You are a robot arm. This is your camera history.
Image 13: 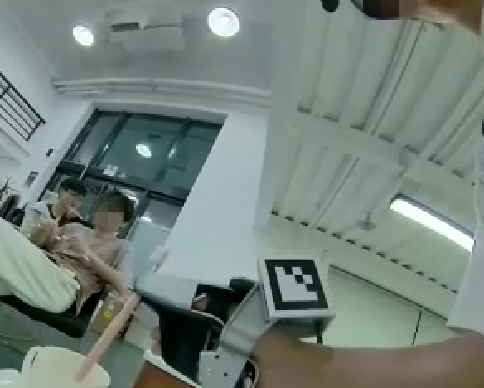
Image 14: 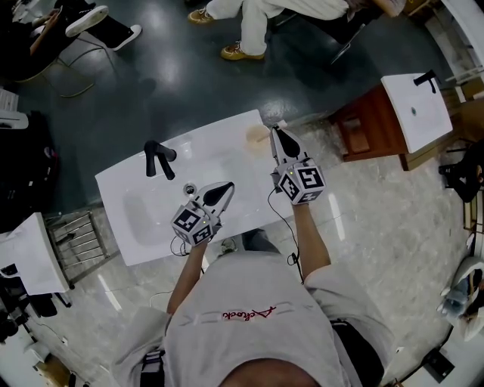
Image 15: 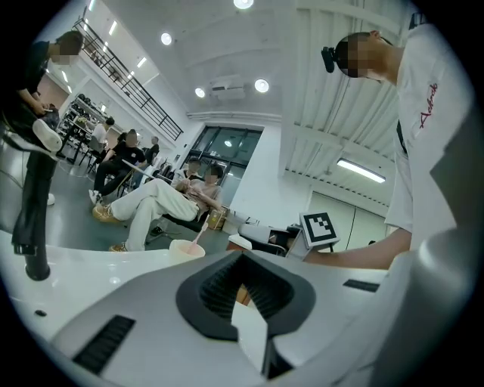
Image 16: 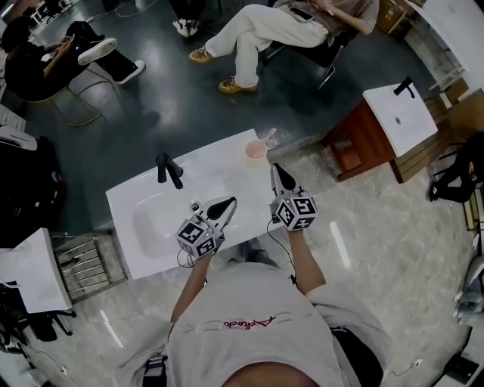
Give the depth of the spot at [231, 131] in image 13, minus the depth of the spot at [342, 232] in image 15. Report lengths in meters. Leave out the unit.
2.01
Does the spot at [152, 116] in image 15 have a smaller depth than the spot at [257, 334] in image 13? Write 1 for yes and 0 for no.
0
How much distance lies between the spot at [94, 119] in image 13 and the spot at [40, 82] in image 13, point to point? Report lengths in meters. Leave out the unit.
1.65
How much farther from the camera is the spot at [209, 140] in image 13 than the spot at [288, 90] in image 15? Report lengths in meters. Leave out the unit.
4.07
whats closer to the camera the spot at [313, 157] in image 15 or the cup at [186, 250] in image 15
cup at [186, 250] in image 15
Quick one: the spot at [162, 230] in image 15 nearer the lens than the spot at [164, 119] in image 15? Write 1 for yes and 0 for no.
1
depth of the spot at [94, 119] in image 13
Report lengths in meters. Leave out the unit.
5.71
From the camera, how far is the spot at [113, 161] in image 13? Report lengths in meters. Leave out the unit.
5.04
